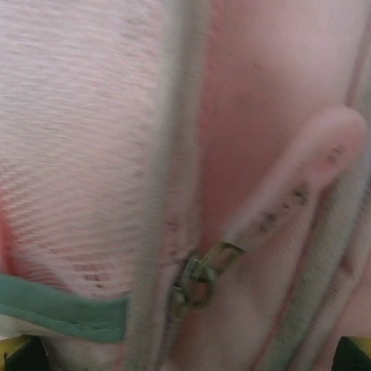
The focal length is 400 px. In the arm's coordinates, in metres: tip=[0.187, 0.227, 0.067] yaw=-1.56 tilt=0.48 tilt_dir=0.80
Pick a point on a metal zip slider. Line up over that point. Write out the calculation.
Metal zip slider: pixel (200, 275)
Spot straight below the gripper: (203, 353)
Offset right in the picture ~ 0.003 m
Offset up in the picture ~ 0.023 m
Picture right, in the arm's axes = (cos(yaw), sin(yaw)) = (cos(-1.56), sin(-1.56)) = (0.011, -1.000)
Picture up, in the arm's axes = (-sin(yaw), cos(yaw)) = (1.000, 0.011)
Move = offset right * picture right + offset up * picture up = 0.003 * (0.011, -1.000) + 0.023 * (1.000, 0.011) = (0.023, -0.003) m
New position = tip + move = (0.187, 0.227) + (0.023, -0.003) = (0.210, 0.224) m
Distance to move = sqrt(0.023**2 + (-0.003)**2) = 0.023 m
Lined up before moving (within 0.02 m)? 0.023 >= 0.02, so no
